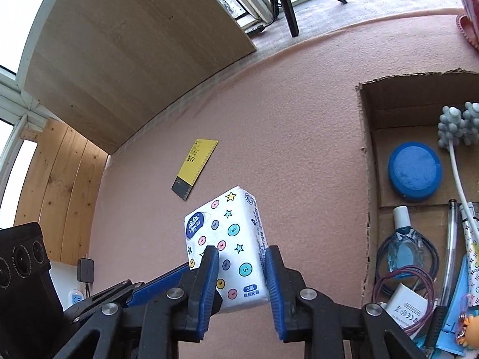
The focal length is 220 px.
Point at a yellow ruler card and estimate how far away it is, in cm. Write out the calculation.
Position in the image: (194, 167)
Edge pixels: (177, 195), (208, 139)
Apparent span = √((208 − 177)² + (195 − 139)²) = 64 px
Physical span ≈ 9.8 cm
Distance from the camera = focal length × physical span / apparent span = 220 × 9.8 / 64 = 33.7 cm
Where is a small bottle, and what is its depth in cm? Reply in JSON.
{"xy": [403, 233], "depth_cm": 13.0}
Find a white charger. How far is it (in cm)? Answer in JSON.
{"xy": [406, 308], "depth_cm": 10.0}
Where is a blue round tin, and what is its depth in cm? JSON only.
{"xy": [414, 171], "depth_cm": 13.1}
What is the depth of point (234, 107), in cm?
31.4
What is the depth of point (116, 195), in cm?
48.4
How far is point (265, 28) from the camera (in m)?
0.354
